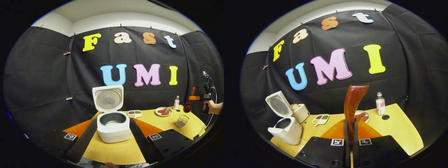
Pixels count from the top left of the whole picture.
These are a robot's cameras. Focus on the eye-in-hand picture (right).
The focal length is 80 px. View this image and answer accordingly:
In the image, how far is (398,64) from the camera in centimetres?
50.0

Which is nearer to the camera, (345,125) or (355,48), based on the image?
(345,125)

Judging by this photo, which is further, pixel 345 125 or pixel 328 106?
pixel 328 106

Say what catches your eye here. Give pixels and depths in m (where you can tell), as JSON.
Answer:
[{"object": "cooker", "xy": [286, 128]}, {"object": "white box-shaped appliance", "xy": [300, 112], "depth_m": 0.664}]

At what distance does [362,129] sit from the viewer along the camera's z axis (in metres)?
0.086

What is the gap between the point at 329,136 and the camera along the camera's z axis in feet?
0.245

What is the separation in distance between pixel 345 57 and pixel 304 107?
2.375 ft

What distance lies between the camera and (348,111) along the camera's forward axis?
0.349 ft

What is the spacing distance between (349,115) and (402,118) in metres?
0.449

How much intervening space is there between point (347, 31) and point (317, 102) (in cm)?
91.1

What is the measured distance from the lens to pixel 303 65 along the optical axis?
0.733 meters

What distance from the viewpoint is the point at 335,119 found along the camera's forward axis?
0.566 meters

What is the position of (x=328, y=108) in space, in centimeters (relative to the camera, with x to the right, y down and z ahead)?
(-9.3, 30.4, 79.2)

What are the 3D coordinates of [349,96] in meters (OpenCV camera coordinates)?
(0.019, 0.020, 0.104)

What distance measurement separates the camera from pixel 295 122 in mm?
456

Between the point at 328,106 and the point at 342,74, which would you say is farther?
the point at 328,106

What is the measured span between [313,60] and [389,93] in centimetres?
83.3

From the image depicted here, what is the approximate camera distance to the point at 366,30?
504mm
